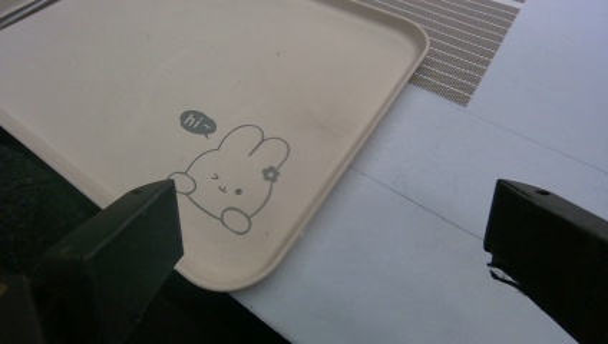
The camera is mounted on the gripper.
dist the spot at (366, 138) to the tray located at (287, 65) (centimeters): 10
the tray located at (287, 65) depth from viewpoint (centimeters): 26
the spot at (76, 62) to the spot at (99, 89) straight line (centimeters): 5
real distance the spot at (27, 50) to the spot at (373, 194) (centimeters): 33
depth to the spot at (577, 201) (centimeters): 20
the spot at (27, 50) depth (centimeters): 28
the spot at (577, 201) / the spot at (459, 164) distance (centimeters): 7
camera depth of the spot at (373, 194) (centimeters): 20
